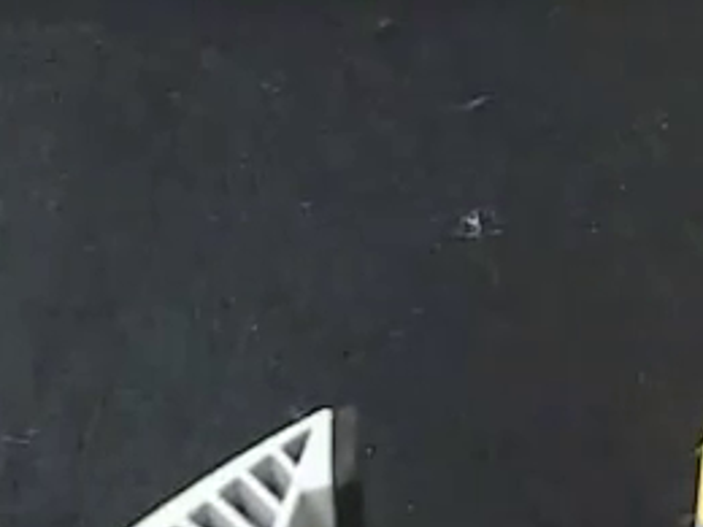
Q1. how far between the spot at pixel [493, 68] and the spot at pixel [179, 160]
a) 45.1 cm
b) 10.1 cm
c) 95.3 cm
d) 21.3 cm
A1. b)

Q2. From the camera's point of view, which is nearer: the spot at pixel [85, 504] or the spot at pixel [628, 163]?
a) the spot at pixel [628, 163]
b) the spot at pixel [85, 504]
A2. b)

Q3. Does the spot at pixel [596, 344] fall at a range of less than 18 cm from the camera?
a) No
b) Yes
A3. a)

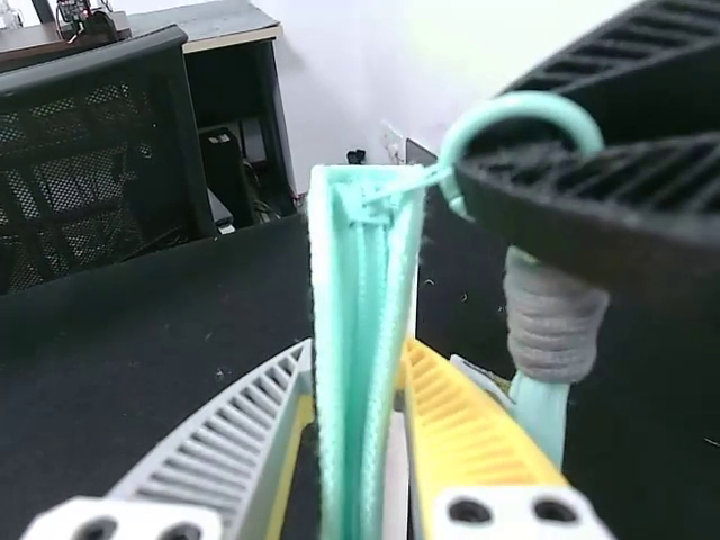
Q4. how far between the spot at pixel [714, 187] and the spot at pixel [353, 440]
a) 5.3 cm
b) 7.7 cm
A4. b)

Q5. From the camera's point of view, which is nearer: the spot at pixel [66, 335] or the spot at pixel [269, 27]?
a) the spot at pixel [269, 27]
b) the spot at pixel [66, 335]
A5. b)

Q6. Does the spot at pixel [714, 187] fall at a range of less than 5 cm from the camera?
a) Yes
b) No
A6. b)

